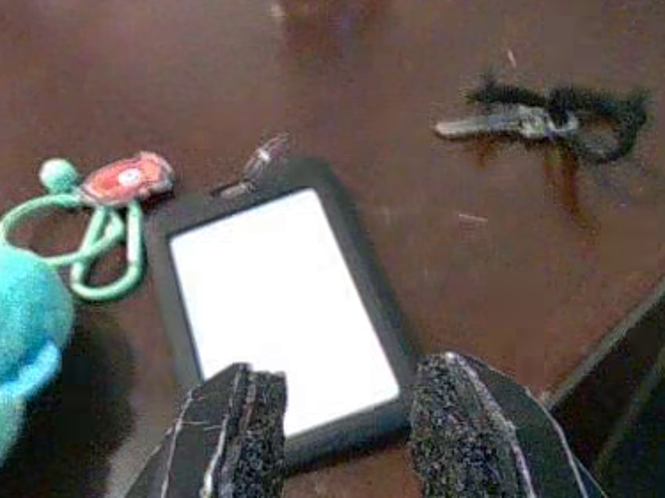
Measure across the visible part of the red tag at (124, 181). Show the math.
Real span ≈ 3.0 cm
Edge pixels: (85, 196), (168, 166)
Apparent span = √((168 - 85)² + (196 - 166)²) = 88 px
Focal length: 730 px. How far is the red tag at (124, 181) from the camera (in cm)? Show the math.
Distance from the camera = focal length × real span / apparent span = 730 × 3.0 / 88 = 24.9 cm
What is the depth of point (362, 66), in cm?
27.6
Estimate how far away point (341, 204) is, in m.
0.229
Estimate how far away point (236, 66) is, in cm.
28.6
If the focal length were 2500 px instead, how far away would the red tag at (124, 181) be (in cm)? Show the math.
Distance from the camera = focal length × real span / apparent span = 2500 × 3.0 / 88 = 85.2 cm
